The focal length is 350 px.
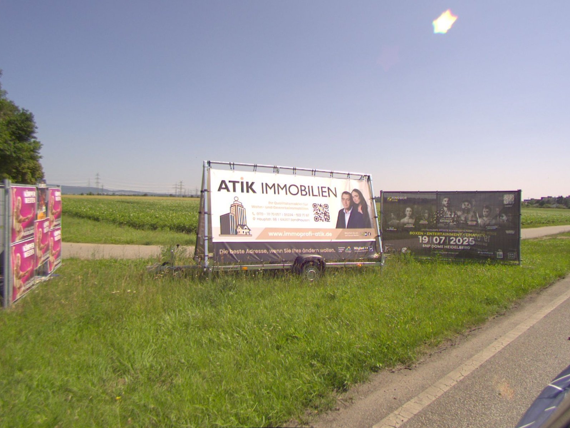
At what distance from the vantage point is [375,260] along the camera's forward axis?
766 cm

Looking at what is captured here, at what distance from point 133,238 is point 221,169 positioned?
9175mm

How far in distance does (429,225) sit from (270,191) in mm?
5022

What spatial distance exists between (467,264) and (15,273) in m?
9.21

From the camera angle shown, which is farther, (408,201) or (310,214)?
(408,201)

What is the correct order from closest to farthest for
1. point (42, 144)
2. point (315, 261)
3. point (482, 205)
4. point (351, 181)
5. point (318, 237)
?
point (315, 261) → point (318, 237) → point (351, 181) → point (482, 205) → point (42, 144)

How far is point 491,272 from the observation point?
7.79 m

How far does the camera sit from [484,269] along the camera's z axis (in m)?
8.23

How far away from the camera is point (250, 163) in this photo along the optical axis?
7280 millimetres

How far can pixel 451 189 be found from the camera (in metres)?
9.62

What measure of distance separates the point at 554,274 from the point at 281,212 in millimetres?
5966

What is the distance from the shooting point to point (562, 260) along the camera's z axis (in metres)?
9.55

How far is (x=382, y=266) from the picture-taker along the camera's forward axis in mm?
7977

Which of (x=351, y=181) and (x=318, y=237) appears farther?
(x=351, y=181)

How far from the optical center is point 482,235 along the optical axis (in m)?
9.42

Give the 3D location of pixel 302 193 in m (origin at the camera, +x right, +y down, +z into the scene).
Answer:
(0.38, -0.42, 7.61)

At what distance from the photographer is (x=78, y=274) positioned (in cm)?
667

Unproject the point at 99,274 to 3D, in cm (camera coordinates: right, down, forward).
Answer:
(-383, 120, 721)

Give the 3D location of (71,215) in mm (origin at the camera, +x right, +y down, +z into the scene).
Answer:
(-15205, 122, 24807)

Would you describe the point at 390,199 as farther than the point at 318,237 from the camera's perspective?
Yes

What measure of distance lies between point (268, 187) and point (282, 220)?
2.40 feet

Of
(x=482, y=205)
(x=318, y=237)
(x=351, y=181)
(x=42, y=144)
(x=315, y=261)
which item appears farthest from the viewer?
(x=42, y=144)

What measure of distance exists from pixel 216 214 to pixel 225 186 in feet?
1.99
